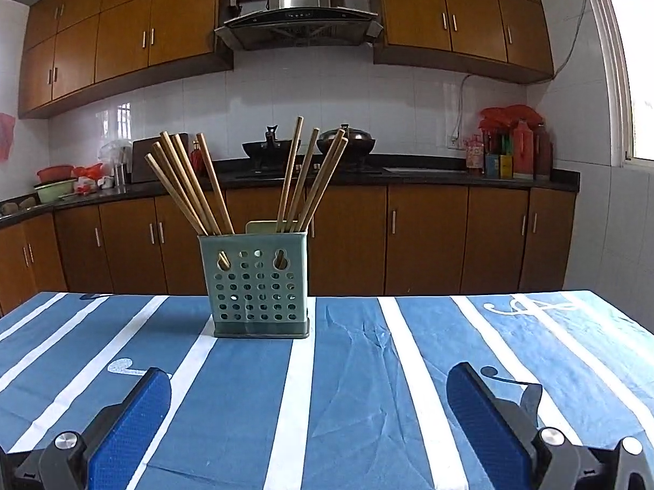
Give me the direct distance from the cloth near 311,478 to the green perforated holder near 257,298.
Options: 147 millimeters | 401 millimeters | 242 millimeters | 89 millimeters
Answer:
242 millimeters
Which of the two, the cloth near 311,478 or the green perforated holder, is further from the camera?
Options: the cloth | the green perforated holder
Answer:
the green perforated holder
Hey, how wide's the green perforated holder?
Options: 73 millimeters | 129 millimeters
Answer:
129 millimeters
